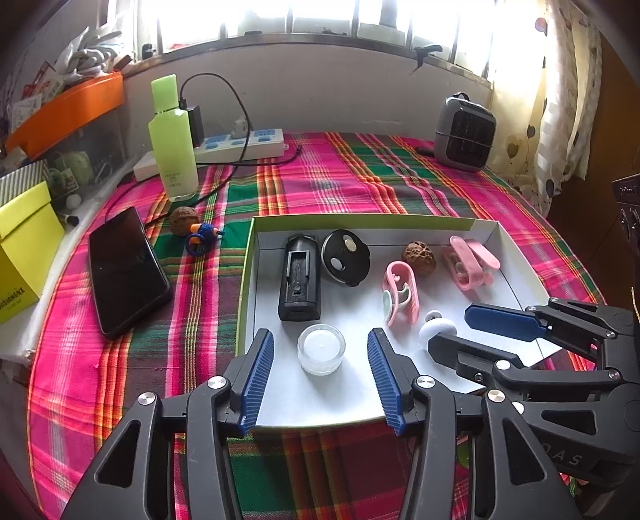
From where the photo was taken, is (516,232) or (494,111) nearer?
(516,232)

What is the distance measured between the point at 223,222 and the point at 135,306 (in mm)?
118

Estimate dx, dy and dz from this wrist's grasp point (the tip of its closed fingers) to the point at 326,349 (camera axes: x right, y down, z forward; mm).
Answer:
(4, 8, 2)

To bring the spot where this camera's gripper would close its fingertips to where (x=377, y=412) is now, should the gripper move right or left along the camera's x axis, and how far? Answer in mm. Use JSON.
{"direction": "right", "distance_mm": 34}

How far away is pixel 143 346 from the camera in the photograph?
0.139 m

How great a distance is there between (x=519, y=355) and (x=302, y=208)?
249mm

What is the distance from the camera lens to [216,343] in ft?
0.488

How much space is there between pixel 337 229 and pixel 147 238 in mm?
181

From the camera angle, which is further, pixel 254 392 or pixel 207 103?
pixel 207 103

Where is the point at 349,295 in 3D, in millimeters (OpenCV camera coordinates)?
(21, 17, 179)

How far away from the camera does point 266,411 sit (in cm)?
12.3

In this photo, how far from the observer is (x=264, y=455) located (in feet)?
0.348

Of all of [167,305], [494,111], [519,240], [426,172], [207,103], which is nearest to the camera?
[167,305]

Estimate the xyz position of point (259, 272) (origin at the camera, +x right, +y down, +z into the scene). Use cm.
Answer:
(-4.7, 0.0, 18.8)

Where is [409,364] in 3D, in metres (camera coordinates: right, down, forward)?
(0.035, 0.036, 0.087)

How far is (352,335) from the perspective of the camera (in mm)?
158

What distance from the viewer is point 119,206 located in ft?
0.849

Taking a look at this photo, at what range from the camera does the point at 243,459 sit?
0.337 ft

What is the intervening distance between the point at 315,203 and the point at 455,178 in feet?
0.859

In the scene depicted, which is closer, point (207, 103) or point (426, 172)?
point (426, 172)

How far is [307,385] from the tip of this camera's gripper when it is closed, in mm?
33

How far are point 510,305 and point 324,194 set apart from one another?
0.229m

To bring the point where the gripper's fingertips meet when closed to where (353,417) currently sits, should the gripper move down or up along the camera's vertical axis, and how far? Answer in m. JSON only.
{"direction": "down", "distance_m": 0.049}

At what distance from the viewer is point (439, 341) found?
119 millimetres

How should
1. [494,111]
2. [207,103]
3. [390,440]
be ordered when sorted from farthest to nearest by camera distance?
[494,111]
[207,103]
[390,440]

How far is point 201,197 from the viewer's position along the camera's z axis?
10.17 inches

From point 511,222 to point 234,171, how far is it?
0.397 meters
